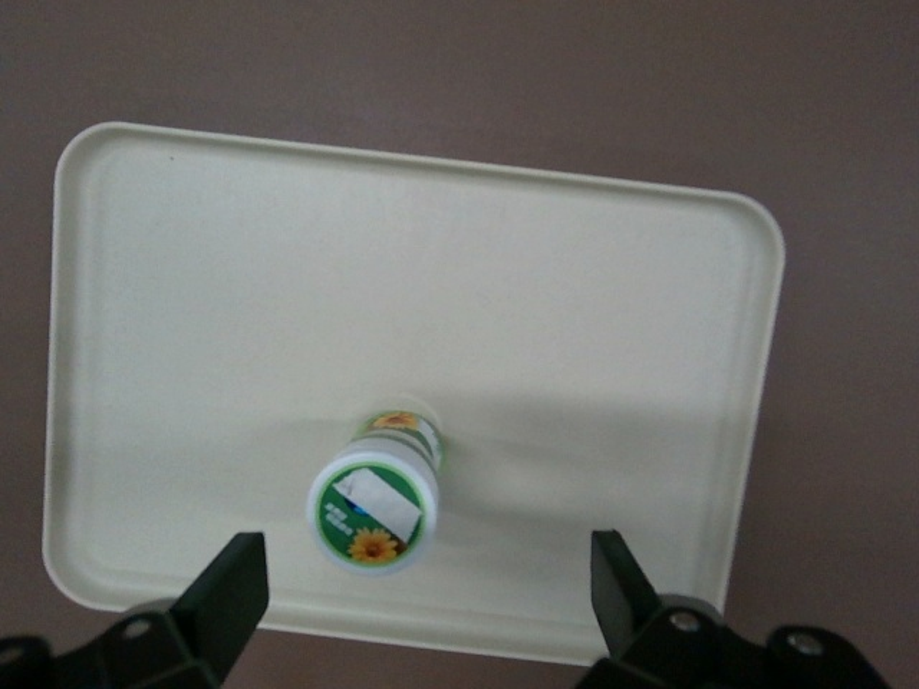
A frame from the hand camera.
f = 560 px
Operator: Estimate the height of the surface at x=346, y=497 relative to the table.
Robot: roughly 9.6 centimetres
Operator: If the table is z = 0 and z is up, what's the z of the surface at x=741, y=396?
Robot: roughly 0.0 centimetres
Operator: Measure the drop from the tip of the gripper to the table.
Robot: roughly 15.2 centimetres
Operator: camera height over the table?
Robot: roughly 30.1 centimetres
